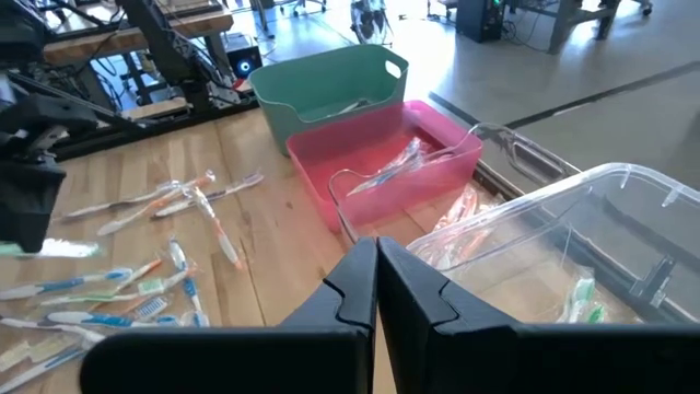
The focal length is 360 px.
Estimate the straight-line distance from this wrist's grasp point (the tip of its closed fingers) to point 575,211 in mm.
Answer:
313

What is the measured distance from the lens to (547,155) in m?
0.42

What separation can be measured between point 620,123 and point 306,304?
2.66 meters

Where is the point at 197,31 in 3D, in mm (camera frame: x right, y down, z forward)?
(-647, -698, 1518)

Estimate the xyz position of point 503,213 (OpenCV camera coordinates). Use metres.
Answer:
(0.126, 0.016, 0.290)

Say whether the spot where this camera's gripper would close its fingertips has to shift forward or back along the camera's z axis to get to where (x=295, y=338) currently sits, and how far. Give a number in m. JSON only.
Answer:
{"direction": "back", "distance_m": 0.074}

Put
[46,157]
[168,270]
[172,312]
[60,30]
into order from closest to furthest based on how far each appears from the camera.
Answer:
[46,157], [172,312], [168,270], [60,30]

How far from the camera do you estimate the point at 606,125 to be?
6.927 feet

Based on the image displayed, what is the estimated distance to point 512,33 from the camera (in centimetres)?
323.8

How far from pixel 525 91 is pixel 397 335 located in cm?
286.4

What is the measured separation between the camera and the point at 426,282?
0.07m

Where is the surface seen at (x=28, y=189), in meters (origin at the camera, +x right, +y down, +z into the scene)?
(-0.286, -0.004, 0.317)

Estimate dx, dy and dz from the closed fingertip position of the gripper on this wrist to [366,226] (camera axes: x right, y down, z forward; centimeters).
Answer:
(1.5, 2.5, 38.8)

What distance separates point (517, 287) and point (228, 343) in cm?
42.5

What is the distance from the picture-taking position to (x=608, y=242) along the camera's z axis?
36.6 centimetres

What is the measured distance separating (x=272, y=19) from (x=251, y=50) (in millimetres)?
2389

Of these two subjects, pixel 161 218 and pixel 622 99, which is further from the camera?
pixel 622 99

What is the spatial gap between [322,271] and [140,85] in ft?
7.71

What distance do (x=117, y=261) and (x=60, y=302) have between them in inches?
3.01

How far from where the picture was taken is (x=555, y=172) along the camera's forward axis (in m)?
0.41

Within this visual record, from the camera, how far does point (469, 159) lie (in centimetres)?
50.4

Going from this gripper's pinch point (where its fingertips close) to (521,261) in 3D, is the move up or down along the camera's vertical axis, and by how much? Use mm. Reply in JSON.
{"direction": "down", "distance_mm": 54}

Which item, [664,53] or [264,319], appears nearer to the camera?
[264,319]

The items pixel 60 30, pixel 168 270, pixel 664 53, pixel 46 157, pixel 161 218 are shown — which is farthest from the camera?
pixel 664 53

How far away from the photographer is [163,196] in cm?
59.1

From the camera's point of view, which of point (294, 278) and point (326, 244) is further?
point (326, 244)

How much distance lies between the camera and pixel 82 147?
72.7 centimetres
